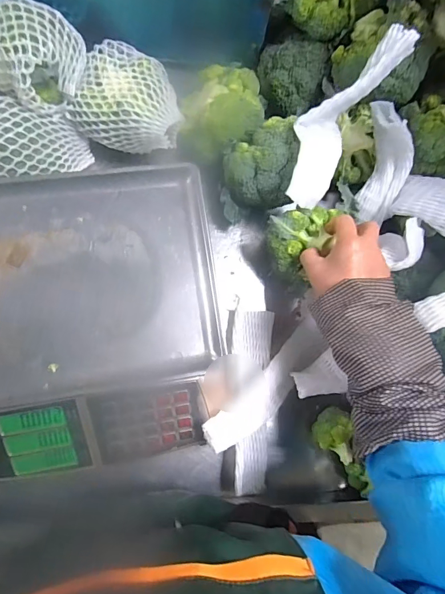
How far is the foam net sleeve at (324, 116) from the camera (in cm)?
44.5
